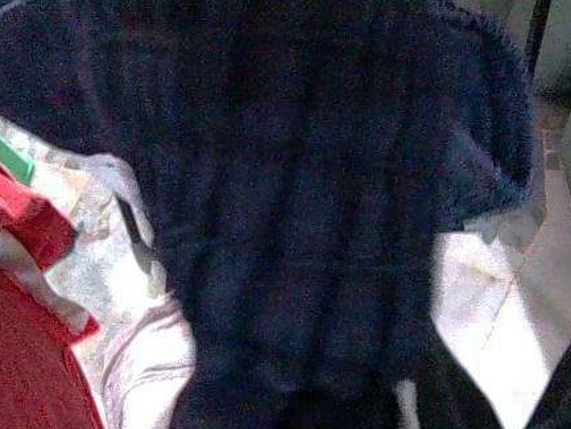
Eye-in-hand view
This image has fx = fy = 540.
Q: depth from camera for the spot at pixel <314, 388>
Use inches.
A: 2.4 in
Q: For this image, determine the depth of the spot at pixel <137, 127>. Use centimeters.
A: 6.7 cm
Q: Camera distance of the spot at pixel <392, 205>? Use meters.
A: 0.064 m
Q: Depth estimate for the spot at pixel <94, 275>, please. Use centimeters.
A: 87.6 cm
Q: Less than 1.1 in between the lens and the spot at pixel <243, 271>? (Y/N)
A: N
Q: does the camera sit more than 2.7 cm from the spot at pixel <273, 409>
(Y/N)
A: Y
